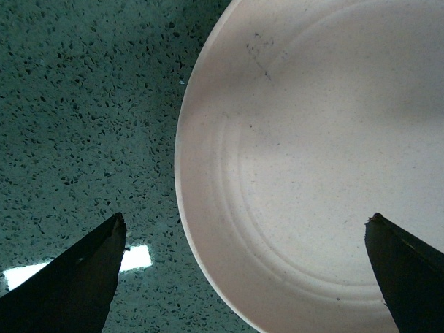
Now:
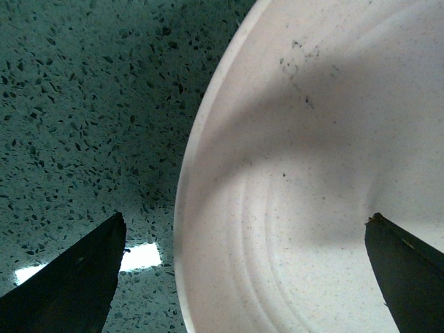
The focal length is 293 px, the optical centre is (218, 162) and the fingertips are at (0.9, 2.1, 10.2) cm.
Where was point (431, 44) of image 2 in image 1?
[348, 39]
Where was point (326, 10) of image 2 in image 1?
[276, 14]
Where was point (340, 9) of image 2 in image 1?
[286, 13]
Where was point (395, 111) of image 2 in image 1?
[326, 83]
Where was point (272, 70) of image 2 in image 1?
[241, 51]
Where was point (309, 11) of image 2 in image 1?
[264, 14]
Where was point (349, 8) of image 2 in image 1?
[292, 13]
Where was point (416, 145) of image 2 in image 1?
[341, 107]
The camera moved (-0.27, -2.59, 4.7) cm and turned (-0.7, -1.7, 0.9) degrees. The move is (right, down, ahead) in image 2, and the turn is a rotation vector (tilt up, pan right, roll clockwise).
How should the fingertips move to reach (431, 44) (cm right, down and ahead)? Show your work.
Match in image 1: (348, 39)
Lens distortion: small
With the camera's turn undone = (348, 39) rotated by (0.7, 1.7, -0.9) degrees = (357, 31)
Shift in x = 357 - 431 = -74 px
Pixels from centre = 357 - 218 = 139 px
Depth = (focal length × move right - pixels from centre × move ahead) / shift = (293 × (-0.27) - 139 × 4.7) / (-74) = (-79.11 - 653.3) / (-74) = -732.41 / (-74) = 9.9 cm
Right of the camera = (x - centre x) × depth / focal length = (431 - 218) × 9.9 / 293 = 7.2 cm
Down from the camera = (y - centre y) × depth / focal length = (44 - 162) × 9.9 / 293 = -4.0 cm
Offset = (right, down, depth) - fingertips = (7.2, -4.0, 9.9) - (0.9, 2.1, 10.2) = (6.3, -6.1, -0.3) cm
Would closing now pinch that exact spot? no
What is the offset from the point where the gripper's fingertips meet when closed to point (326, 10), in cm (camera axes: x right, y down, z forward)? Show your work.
Match in image 1: (276, 14)
Lens distortion: small
With the camera's turn undone = (276, 14) rotated by (0.7, 1.7, -0.9) degrees = (283, 8)
Shift in x = 283 - 326 = -43 px
Pixels from centre = 283 - 218 = 65 px
Depth = (focal length × move right - pixels from centre × move ahead) / shift = (293 × (-0.27) - 65 × 4.7) / (-43) = (-79.11 - 305.5) / (-43) = -384.61 / (-43) = 8.9 cm
Right of the camera = (x - centre x) × depth / focal length = (326 - 218) × 8.9 / 293 = 3.3 cm
Down from the camera = (y - centre y) × depth / focal length = (10 - 162) × 8.9 / 293 = -4.6 cm
Offset = (right, down, depth) - fingertips = (3.3, -4.6, 8.9) - (0.9, 2.1, 10.2) = (2.4, -6.7, -1.3) cm
Would closing now pinch that exact spot? no
